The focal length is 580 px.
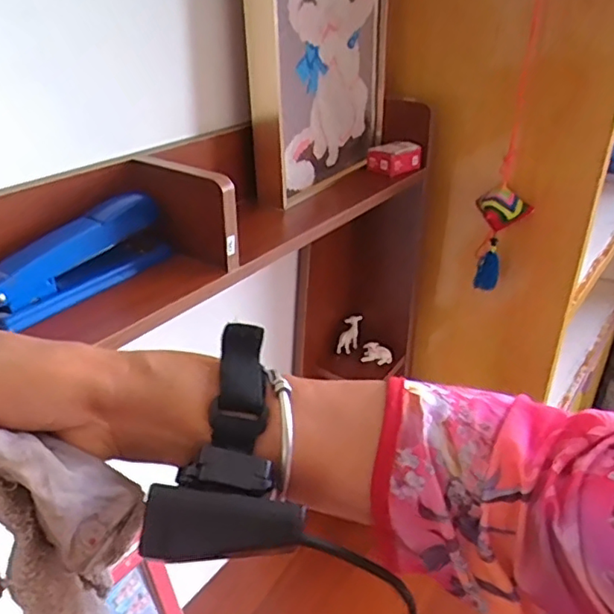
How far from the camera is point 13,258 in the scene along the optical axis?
38.7cm

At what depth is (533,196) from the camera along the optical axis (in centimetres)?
69.4

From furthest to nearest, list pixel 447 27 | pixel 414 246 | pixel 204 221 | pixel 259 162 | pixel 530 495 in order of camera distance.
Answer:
pixel 414 246, pixel 447 27, pixel 259 162, pixel 204 221, pixel 530 495

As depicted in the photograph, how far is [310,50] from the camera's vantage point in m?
0.560

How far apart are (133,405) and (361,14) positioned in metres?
0.522

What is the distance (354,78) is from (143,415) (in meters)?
0.504

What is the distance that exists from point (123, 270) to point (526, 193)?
488 millimetres

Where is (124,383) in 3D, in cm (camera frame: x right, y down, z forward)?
(-8.4, 3.5, 26.7)

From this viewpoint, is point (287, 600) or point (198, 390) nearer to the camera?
point (198, 390)

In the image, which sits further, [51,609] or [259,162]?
[259,162]

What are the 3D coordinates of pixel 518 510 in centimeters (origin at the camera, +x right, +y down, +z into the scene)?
(9.8, 9.4, 26.6)

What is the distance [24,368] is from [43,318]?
0.159 metres

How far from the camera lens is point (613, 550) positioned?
0.231 metres

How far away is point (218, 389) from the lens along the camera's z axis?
0.280 metres

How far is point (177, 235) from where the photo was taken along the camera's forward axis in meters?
0.474

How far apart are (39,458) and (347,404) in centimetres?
14.1

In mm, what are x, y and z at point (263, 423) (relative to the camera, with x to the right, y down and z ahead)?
(-21, 56, 279)

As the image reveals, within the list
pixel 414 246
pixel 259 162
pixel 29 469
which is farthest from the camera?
pixel 414 246

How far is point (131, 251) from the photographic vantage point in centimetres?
47.1

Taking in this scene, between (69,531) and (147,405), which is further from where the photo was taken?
(147,405)

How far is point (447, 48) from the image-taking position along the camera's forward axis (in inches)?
28.26

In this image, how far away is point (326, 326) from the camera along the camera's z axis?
2.782 feet

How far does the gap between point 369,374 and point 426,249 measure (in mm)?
197
